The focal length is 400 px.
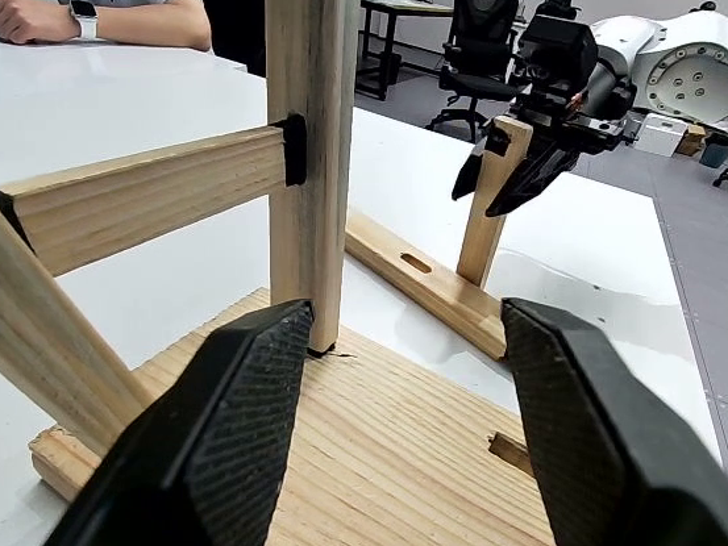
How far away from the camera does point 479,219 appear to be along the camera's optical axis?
288 millimetres

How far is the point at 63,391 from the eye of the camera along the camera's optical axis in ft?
0.38

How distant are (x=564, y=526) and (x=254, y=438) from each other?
0.05 m

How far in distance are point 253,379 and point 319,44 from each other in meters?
0.14

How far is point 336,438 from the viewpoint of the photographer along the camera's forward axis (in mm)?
189

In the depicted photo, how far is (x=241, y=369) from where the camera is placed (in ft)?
0.22

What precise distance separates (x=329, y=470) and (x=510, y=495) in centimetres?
8.3

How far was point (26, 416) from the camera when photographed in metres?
0.21

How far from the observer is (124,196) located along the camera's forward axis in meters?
0.12

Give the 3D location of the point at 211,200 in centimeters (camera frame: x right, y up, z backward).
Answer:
(-5.4, 2.6, -14.8)

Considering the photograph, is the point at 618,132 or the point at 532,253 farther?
the point at 532,253

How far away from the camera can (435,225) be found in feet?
1.38

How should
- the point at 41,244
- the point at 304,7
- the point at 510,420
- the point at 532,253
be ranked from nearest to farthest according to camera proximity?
the point at 41,244
the point at 304,7
the point at 510,420
the point at 532,253

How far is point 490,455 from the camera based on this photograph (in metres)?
0.19

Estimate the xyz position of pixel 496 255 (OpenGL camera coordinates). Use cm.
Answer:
(13.3, 1.7, -38.8)

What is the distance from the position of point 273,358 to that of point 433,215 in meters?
0.38

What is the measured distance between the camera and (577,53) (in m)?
0.23

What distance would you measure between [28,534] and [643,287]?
47.3cm

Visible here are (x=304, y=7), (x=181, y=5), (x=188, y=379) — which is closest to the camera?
(x=188, y=379)

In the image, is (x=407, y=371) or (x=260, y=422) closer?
(x=260, y=422)

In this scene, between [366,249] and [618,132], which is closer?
[618,132]

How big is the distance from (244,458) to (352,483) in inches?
4.97

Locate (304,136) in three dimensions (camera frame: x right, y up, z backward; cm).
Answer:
(-2.5, 5.9, -17.7)
